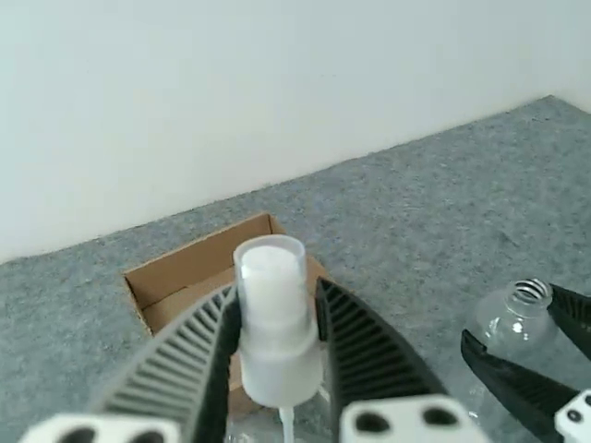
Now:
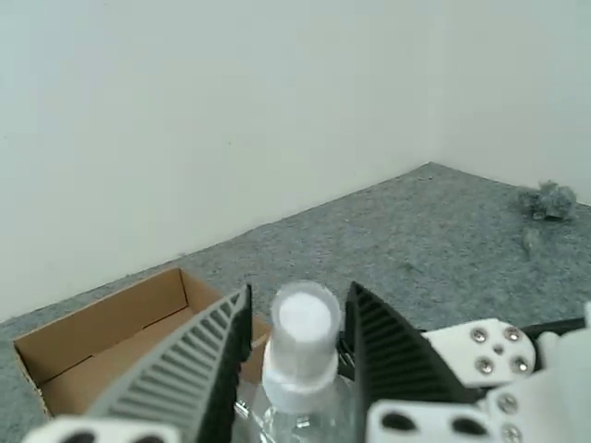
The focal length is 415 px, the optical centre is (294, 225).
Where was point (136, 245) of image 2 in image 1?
[224, 173]
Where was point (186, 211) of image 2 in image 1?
[275, 142]
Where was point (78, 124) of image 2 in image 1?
[174, 53]
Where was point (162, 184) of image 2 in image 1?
[253, 114]
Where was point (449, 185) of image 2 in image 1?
[569, 133]
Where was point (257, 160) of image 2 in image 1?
[352, 89]
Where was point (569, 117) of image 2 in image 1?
out of view
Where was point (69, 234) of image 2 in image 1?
[165, 161]
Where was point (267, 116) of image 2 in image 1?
[371, 39]
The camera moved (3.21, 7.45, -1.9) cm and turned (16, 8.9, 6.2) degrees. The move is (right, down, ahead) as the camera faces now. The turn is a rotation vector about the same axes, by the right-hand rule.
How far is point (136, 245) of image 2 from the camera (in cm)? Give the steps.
Match in image 1: (224, 173)
Lens distortion: small
With the camera's turn undone = (224, 173) rotated by (-16, -8.9, -6.2) degrees = (155, 302)
Shift in y = 302 - 245 = 57 px
Pixels from centre = 302 - 225 = 77 px
Depth = (focal length * move down - pixels from centre * move ahead) / shift = (415 * 7.45 - 77 * (-1.9)) / 57 = (3091.75 - (-146.3)) / 57 = 3238.05 / 57 = 56.8 cm
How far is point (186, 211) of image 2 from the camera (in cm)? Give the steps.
Match in image 1: (275, 142)
Lens distortion: small
With the camera's turn undone = (275, 142) rotated by (-16, -8.9, -6.2) degrees = (207, 265)
Shift in y = 265 - 211 = 54 px
Pixels from centre = 265 - 225 = 40 px
Depth = (focal length * move down - pixels from centre * move ahead) / shift = (415 * 7.45 - 40 * (-1.9)) / 54 = (3091.75 - (-76)) / 54 = 3167.75 / 54 = 58.7 cm
